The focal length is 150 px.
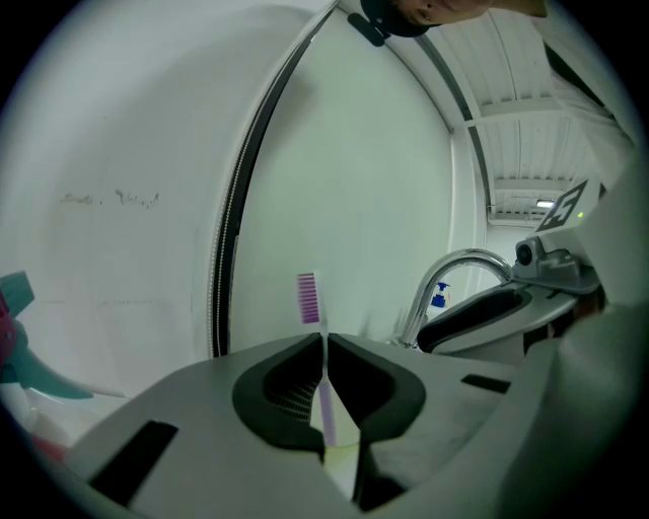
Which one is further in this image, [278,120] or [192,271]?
[278,120]

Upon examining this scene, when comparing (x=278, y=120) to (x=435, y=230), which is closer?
(x=278, y=120)

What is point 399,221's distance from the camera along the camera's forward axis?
554 mm

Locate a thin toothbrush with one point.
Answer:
(321,385)

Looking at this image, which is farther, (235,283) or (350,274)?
(350,274)

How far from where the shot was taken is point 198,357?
0.682 ft

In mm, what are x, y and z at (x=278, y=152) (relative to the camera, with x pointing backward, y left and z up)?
(-274, 98, 222)

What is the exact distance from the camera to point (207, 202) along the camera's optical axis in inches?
8.06

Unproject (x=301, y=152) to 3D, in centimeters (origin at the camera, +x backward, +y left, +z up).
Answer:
(-30.3, 5.4, 24.0)

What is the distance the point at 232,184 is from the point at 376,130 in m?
0.528

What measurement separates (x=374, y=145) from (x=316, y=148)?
251mm

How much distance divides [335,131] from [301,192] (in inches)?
8.63

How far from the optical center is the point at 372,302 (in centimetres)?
49.7

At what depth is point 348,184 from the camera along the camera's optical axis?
1.273 ft

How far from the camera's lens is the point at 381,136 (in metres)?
0.459

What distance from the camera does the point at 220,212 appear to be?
21.9cm

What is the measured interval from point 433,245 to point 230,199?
1049 millimetres

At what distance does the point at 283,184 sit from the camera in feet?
0.954
